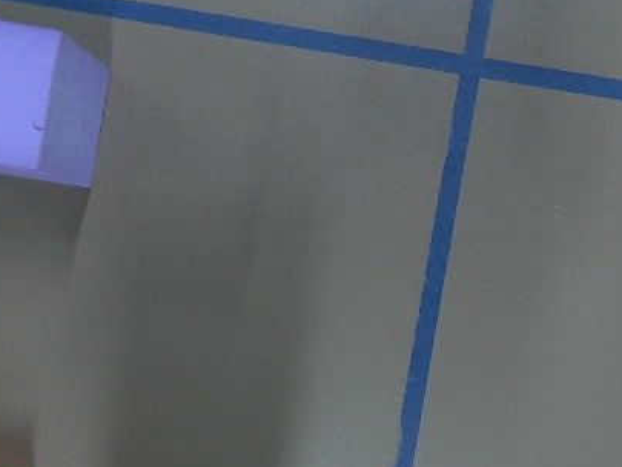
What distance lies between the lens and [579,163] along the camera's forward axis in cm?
35.1

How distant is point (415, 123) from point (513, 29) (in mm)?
69

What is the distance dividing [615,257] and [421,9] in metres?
0.16

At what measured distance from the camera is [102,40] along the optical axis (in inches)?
14.48

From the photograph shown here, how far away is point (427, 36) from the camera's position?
14.12 inches

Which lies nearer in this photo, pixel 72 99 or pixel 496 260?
pixel 72 99

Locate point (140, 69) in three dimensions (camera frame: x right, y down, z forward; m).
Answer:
(-0.086, -0.083, 0.366)

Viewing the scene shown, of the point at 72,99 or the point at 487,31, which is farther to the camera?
the point at 487,31

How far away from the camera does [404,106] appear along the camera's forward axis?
1.173 feet

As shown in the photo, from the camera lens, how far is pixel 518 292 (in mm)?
349

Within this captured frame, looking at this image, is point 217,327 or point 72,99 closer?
point 72,99

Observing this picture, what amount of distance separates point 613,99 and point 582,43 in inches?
1.26

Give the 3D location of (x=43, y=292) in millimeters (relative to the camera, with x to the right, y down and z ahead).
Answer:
(-134, 30, 363)

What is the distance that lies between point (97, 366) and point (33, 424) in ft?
0.14

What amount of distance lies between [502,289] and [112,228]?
0.20 metres

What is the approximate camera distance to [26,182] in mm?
366

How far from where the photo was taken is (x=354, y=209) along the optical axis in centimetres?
35.6

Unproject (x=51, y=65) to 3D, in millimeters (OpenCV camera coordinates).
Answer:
(-108, -70, 304)

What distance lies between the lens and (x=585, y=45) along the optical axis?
1.160 ft

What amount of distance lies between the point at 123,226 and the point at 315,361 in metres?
0.12

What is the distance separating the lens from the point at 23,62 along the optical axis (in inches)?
12.01
